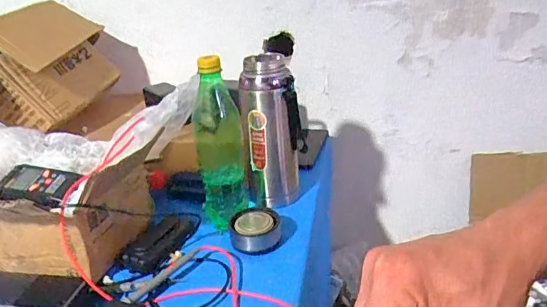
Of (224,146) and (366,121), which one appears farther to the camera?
(366,121)

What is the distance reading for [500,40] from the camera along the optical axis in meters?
0.85

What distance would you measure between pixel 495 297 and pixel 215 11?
2.798 ft

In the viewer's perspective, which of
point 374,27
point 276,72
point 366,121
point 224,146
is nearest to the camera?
point 276,72

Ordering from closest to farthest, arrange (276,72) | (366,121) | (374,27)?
(276,72), (374,27), (366,121)

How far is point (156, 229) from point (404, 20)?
0.57 metres

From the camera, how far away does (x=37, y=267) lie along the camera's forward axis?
0.55 metres

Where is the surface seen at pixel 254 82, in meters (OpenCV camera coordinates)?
(-0.025, -0.097, 0.630)

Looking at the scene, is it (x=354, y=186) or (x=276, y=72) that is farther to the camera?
(x=354, y=186)

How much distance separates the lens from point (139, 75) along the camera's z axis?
1.02 m

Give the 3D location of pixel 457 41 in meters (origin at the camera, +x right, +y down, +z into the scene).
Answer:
(0.346, -0.211, 0.867)

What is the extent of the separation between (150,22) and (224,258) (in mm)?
673

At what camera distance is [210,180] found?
622 millimetres

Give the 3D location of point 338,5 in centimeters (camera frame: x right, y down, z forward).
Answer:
(12.3, -27.9, 87.2)

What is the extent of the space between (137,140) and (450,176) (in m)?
0.71

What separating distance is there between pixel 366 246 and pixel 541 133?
1.343 feet

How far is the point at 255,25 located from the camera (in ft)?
3.16

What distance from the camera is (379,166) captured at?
994mm

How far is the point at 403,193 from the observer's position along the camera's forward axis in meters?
1.02

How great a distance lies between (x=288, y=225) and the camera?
24.64 inches

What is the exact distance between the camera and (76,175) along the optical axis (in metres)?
0.63

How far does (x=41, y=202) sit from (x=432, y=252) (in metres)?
0.51
